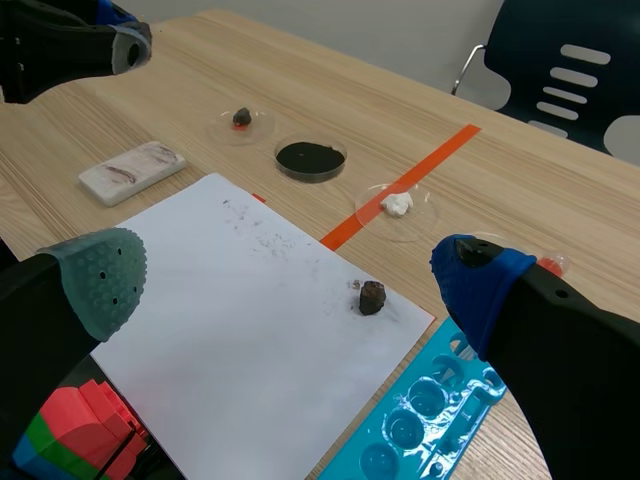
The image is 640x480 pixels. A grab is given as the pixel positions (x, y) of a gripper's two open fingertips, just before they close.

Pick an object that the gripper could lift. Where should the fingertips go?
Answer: [[378, 195], [415, 216]]

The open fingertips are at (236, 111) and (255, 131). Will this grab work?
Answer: Yes

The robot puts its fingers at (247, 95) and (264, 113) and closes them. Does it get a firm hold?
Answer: No

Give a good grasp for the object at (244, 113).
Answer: [[224, 128], [258, 116]]

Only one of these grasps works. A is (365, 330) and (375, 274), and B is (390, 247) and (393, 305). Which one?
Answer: A

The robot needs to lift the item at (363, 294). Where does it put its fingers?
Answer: [[347, 295], [395, 306]]

